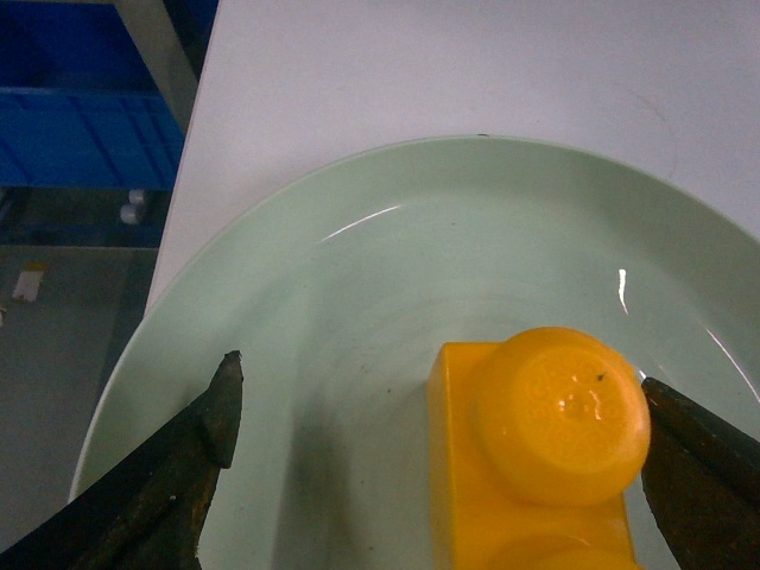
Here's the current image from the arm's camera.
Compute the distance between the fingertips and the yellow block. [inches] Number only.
1.5
